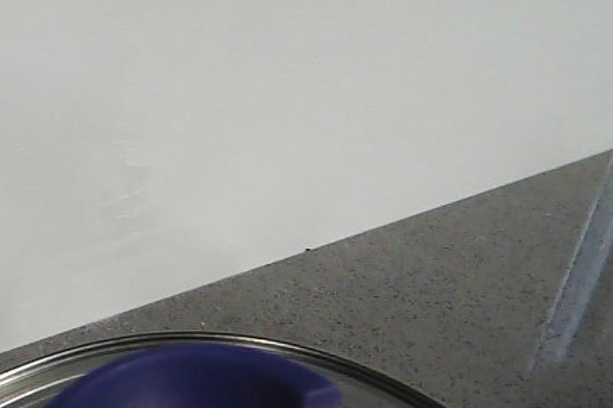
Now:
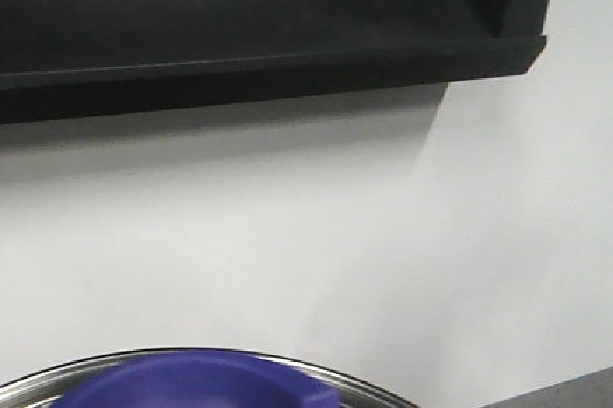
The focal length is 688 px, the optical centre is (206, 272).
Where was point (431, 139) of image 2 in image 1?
out of view
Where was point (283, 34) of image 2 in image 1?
out of view
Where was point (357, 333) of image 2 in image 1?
[208, 135]
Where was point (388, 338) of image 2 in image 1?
[249, 143]
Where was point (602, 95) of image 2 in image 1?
out of view
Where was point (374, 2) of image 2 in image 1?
out of view
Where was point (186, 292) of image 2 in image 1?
out of view
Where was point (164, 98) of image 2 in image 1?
out of view
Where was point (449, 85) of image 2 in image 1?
out of view
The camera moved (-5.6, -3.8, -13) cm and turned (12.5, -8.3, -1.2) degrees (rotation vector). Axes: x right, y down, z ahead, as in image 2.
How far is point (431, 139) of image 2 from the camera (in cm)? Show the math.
In image 1: out of view, so can't triangulate
Estimated depth ≈ 49.2 cm
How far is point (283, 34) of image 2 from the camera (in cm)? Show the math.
In image 1: out of view, so can't triangulate
Estimated depth ≈ 36.9 cm
